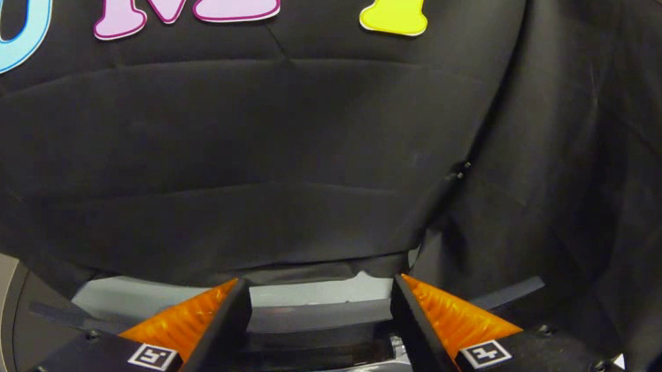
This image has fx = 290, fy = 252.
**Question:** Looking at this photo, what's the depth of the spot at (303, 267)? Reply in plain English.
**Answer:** It's about 1139 mm away.

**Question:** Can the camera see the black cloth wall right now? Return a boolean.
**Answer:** True

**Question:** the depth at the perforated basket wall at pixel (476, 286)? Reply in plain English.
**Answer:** No perforated basket wall in view, so I can't say.

